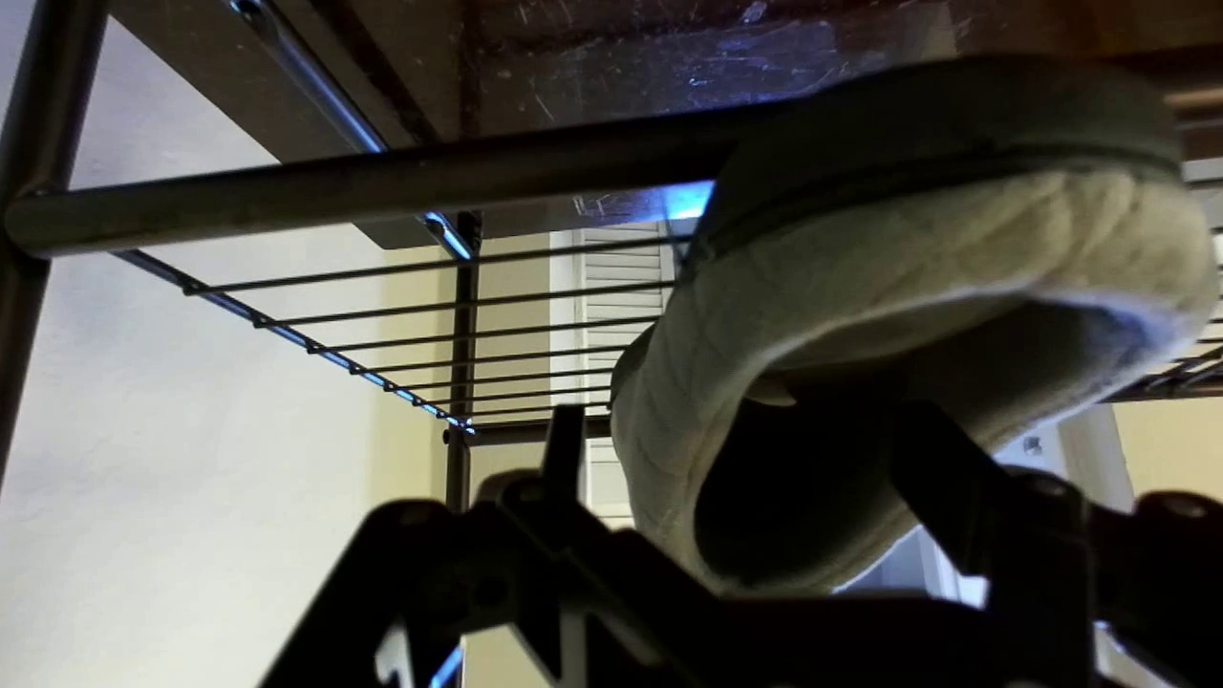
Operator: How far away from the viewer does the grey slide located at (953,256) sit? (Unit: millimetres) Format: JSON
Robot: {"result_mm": 95}
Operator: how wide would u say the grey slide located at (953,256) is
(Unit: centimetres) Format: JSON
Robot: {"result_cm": 13.4}
